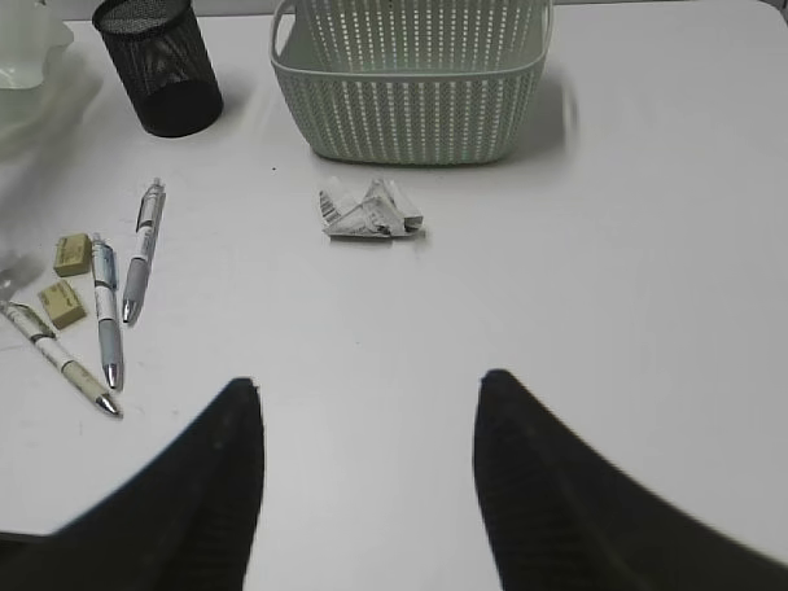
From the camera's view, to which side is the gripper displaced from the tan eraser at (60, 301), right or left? right
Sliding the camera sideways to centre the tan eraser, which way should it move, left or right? left
